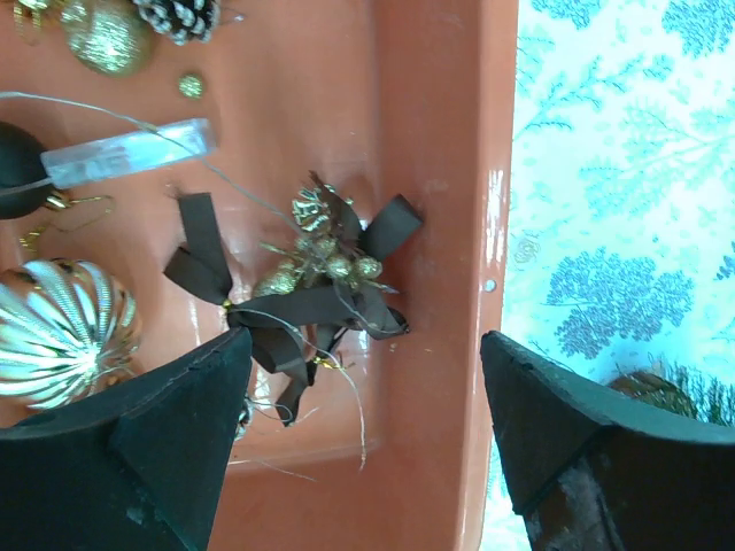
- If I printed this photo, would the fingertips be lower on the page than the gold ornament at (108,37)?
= yes
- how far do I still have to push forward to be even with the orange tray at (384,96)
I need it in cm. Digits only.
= 16.3
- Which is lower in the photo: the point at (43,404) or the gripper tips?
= the point at (43,404)
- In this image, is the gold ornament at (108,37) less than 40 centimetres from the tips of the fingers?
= yes
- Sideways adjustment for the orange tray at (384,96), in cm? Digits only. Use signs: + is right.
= +0.9
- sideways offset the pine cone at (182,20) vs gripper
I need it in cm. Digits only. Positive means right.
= -8.8
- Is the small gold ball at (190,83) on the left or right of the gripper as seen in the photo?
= left
